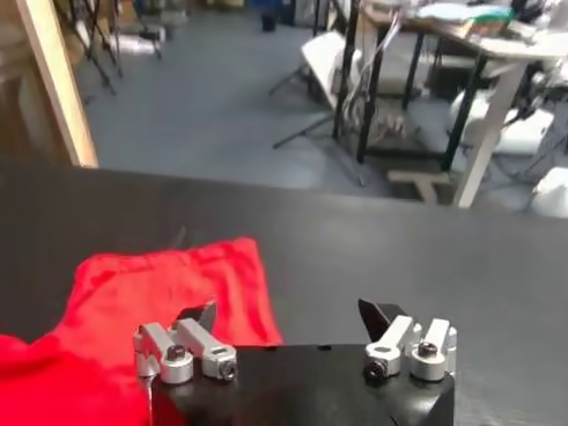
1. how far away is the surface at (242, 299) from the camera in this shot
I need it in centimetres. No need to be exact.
28
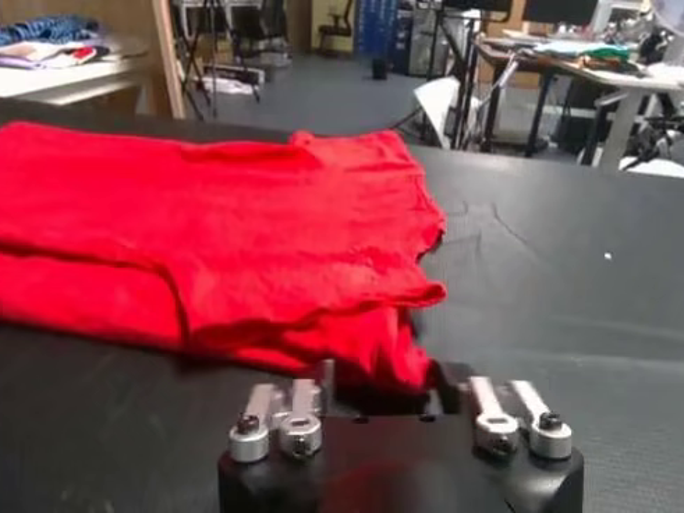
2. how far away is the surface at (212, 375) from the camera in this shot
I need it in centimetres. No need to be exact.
25
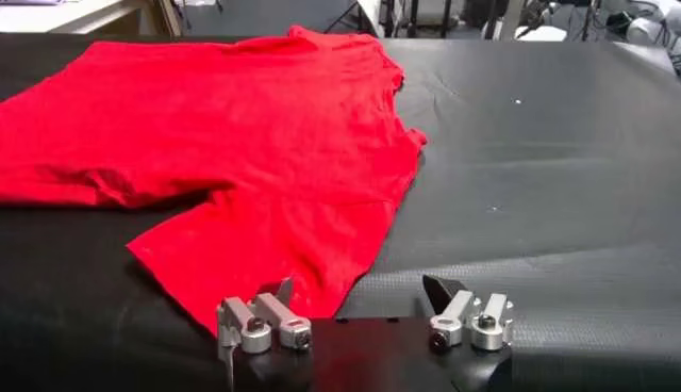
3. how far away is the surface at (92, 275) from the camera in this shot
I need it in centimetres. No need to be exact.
25
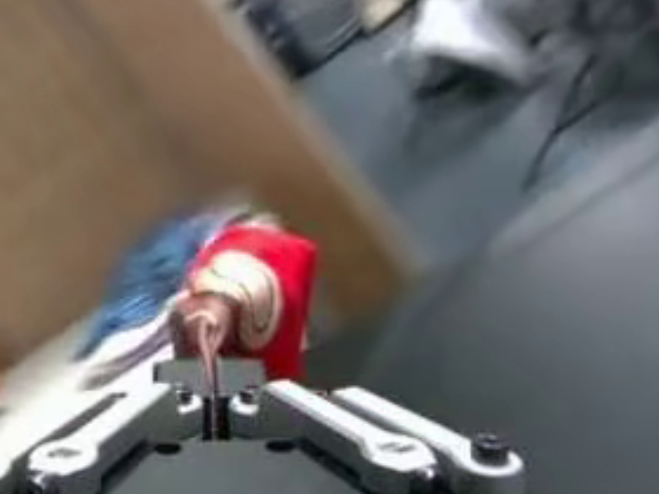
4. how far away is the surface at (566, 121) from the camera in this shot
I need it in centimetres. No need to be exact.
270
